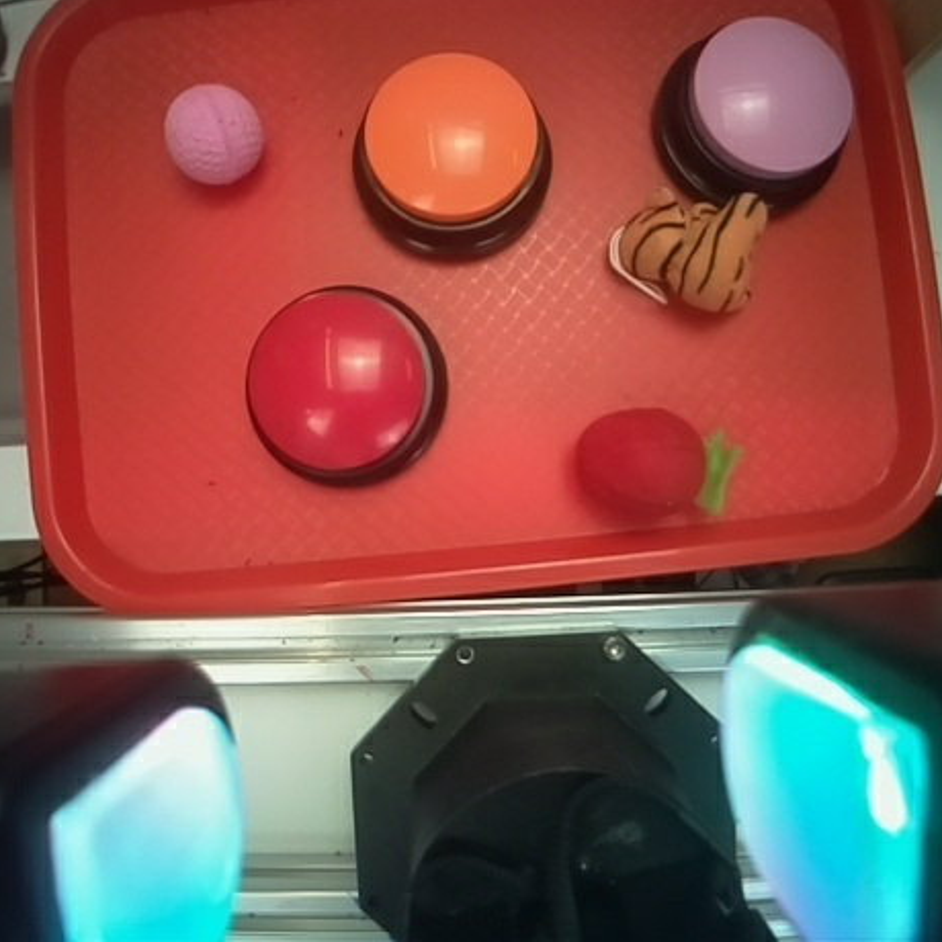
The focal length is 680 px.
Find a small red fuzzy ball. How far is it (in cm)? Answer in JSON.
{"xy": [641, 461], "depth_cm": 26.3}
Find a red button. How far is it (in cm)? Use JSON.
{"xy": [340, 383], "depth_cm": 27.1}
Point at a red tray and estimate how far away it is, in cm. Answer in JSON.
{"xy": [134, 474], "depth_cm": 30.1}
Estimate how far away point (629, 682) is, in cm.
26.5
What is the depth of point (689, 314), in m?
0.307
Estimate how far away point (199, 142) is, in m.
0.273
